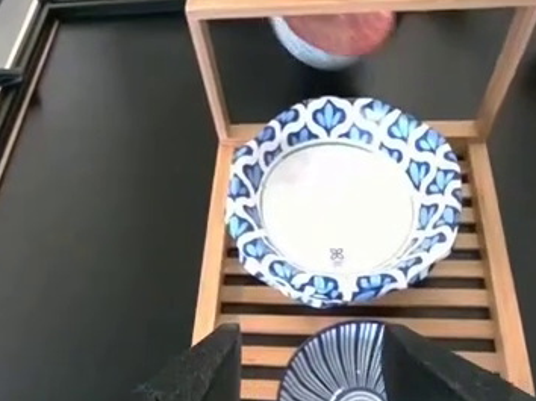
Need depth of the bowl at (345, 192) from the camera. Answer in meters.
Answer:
~0.434 m
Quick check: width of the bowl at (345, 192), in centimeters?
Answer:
~18.0 cm
